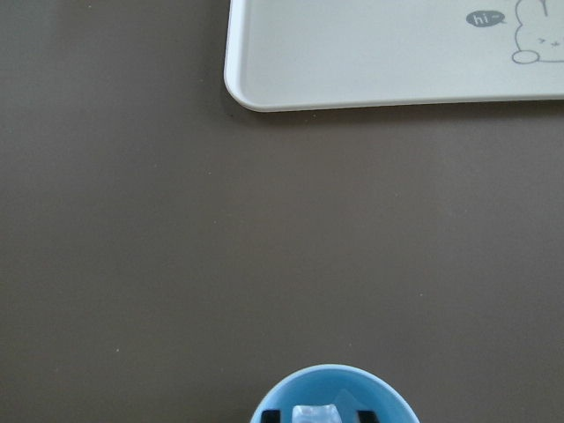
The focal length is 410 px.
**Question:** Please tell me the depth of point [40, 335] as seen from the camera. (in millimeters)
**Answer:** The camera sees point [40, 335] at a depth of 288 mm.

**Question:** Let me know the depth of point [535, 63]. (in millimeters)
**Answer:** Along the camera's viewing axis, point [535, 63] is 299 mm out.

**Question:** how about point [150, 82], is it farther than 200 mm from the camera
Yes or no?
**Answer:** yes

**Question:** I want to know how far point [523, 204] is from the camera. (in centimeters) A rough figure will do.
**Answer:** The estimated depth of point [523, 204] from the camera is 27 cm.

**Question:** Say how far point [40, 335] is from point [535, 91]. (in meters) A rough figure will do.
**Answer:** In the real scene, point [40, 335] and point [535, 91] are separated by 0.39 m, point to point.

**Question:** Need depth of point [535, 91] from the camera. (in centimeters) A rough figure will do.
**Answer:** The z-distance from the camera to point [535, 91] is 29 cm.

